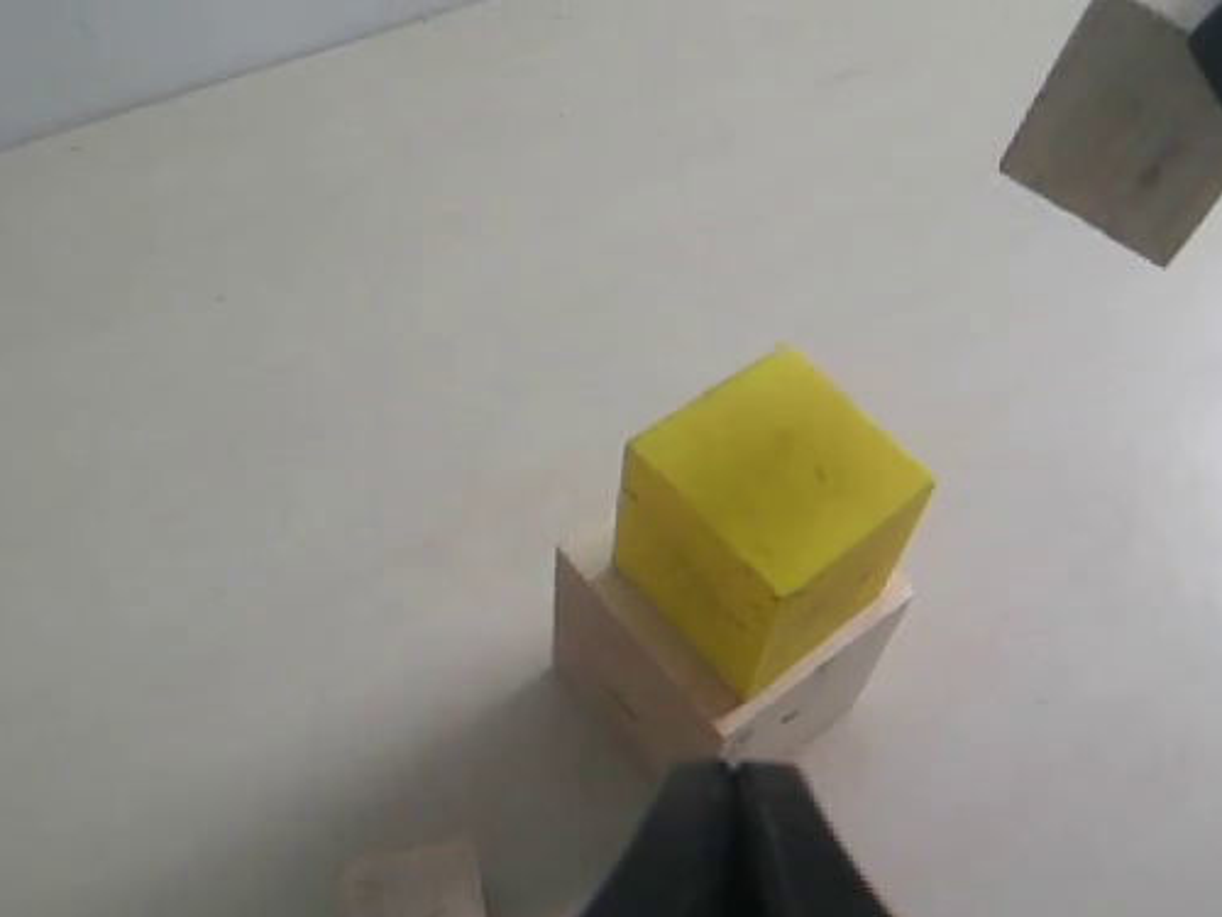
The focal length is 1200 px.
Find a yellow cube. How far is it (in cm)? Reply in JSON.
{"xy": [771, 507], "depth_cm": 30.7}
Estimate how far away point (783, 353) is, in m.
0.339
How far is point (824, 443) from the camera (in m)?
0.320
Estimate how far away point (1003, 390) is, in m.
0.529
